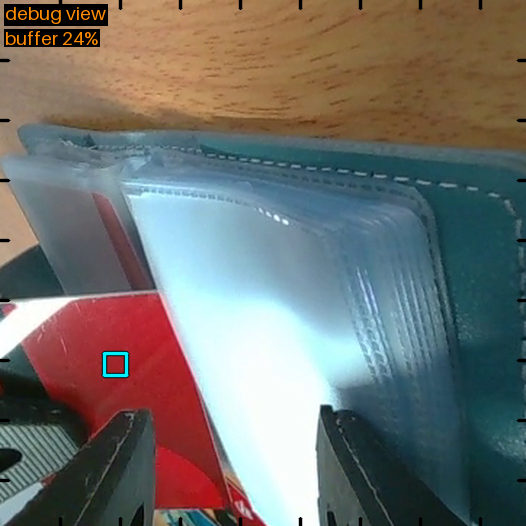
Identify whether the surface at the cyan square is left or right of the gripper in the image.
left

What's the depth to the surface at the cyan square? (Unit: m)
0.133

